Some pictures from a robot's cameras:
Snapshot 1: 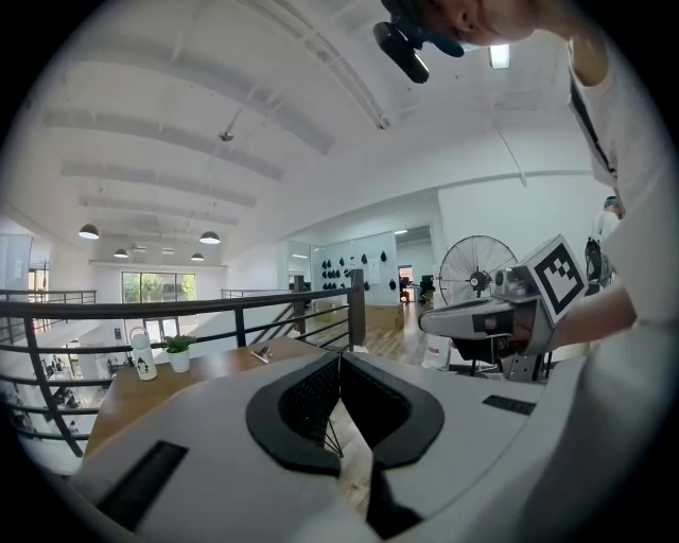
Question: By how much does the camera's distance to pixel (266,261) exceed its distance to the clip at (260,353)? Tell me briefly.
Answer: Something like 11.0 ft.

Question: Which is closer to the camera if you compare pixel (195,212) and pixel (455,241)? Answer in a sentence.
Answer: Pixel (455,241) is closer.

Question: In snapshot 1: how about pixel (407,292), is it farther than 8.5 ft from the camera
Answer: yep

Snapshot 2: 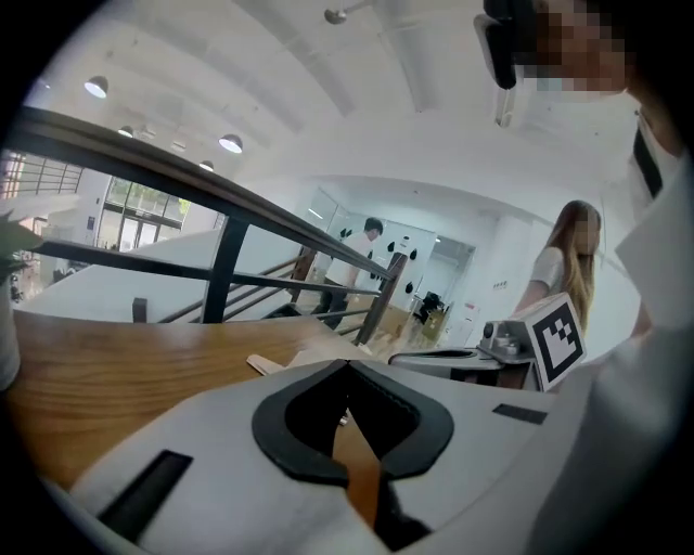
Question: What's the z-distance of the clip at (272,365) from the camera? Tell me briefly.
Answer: Depth: 0.8 ft.

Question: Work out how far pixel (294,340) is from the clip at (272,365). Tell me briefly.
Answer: About 0.4 ft apart.

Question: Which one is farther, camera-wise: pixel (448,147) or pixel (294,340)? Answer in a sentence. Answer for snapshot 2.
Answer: Pixel (448,147) is deeper.

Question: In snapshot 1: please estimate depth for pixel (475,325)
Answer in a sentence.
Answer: I'd say 0.4 ft.

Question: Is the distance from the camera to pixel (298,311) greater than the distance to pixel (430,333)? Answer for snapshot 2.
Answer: nope

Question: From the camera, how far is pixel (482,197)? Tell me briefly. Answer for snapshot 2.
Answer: Looks like 4.6 ft.

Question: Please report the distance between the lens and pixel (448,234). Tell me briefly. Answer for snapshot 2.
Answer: Estimated at 10.7 ft.

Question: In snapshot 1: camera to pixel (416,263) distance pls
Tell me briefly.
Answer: Maybe 19.6 ft.

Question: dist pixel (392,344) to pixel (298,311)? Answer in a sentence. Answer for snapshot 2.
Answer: My estimate is 5.6 ft.

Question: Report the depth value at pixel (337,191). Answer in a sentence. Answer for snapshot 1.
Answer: That's 8.4 ft.

